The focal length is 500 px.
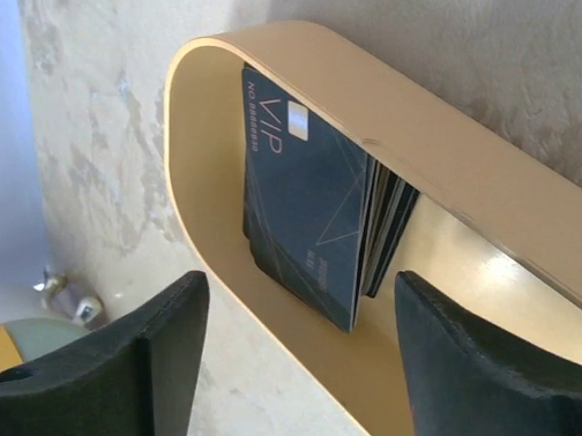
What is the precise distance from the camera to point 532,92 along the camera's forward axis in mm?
126

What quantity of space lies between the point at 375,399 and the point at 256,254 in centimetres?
7.2

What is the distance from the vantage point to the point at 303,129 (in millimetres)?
154

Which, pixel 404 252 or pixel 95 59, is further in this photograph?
pixel 95 59

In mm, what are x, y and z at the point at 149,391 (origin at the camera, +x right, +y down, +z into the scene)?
(-26, 32, 92)

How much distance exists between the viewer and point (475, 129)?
5.21 inches

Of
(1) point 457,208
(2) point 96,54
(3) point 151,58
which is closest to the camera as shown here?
(1) point 457,208

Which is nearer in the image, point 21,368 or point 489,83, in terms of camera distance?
point 21,368

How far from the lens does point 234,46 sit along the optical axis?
0.451 feet

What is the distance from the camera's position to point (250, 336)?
1.025ft

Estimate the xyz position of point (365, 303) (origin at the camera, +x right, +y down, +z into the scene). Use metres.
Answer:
(0.030, 0.034, 0.198)

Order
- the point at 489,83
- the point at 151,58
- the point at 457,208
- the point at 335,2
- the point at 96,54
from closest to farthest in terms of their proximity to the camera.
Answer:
the point at 457,208, the point at 489,83, the point at 335,2, the point at 151,58, the point at 96,54

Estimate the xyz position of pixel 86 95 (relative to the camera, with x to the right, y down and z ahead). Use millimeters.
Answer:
(-138, -83, 343)

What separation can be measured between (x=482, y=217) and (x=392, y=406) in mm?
95

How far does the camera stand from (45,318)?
514 millimetres

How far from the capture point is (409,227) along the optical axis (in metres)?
0.181

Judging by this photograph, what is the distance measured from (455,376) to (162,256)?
0.303 meters

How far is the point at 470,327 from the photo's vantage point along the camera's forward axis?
98 millimetres

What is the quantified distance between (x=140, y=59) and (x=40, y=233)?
0.468m

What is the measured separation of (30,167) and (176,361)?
0.520m

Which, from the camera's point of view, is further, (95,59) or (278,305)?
(95,59)

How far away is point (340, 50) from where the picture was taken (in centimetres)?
15.0
